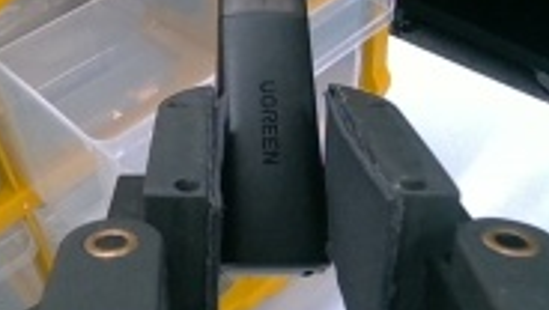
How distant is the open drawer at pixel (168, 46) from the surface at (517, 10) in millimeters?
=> 1334
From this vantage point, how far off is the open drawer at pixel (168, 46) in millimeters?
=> 270
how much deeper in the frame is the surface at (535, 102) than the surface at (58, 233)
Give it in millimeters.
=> 320
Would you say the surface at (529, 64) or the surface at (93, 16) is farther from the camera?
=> surface at (529, 64)
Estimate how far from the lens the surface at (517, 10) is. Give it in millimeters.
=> 1446
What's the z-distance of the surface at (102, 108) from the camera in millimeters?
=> 267
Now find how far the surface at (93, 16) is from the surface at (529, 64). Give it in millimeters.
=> 1445
